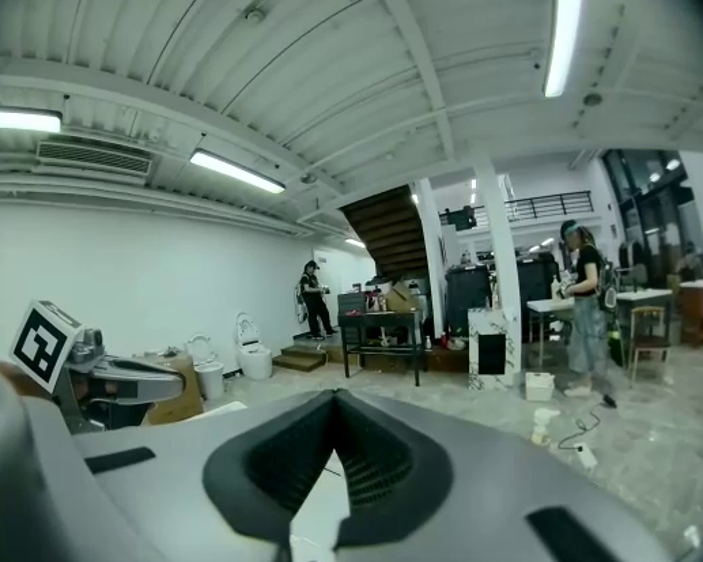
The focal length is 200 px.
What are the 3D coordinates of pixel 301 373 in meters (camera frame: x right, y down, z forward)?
(-0.741, 1.380, 2.816)

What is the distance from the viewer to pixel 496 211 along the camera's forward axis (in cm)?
211.2

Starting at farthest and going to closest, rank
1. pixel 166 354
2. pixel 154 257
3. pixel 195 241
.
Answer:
1. pixel 195 241
2. pixel 154 257
3. pixel 166 354

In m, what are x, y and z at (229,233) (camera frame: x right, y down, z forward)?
(-1.990, -0.805, 2.996)

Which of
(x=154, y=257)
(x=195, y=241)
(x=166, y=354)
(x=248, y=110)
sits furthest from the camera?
(x=195, y=241)

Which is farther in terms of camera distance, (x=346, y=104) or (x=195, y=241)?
(x=195, y=241)

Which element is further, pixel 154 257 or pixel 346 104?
pixel 154 257

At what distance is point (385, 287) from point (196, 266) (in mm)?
3112

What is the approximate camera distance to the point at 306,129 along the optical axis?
187.6cm

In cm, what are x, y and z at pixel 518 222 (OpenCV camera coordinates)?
(623.5, -222.9, 643.6)

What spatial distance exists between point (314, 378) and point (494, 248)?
9.276ft

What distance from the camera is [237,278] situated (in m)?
3.03

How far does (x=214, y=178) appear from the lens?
7.539ft

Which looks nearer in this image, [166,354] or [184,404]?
[184,404]

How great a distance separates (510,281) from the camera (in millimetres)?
2005

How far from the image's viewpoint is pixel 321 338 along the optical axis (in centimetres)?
396.0

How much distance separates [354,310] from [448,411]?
71.65 inches

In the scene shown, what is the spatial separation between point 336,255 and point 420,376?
4.01m

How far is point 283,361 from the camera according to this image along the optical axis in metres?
3.19

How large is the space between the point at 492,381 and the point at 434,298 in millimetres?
1288

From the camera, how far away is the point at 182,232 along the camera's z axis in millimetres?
2332

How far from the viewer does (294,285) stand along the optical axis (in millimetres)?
4148

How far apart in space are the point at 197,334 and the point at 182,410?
1067mm
